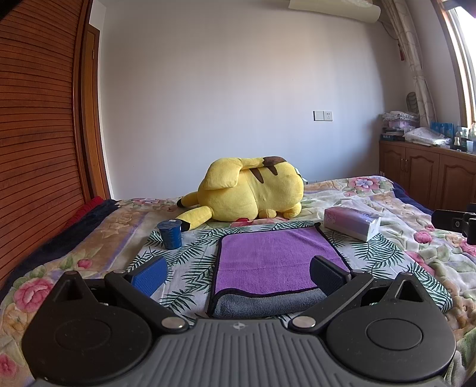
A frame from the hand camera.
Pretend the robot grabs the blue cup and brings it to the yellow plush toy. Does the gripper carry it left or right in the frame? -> right
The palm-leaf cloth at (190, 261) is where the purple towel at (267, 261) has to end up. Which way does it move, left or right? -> left
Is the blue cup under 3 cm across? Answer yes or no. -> no
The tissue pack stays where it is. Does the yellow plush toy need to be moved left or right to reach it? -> right
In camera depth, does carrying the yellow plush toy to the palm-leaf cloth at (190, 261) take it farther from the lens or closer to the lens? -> closer
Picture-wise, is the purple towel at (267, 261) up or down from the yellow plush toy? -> down
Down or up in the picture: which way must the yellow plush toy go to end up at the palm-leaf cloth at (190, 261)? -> down
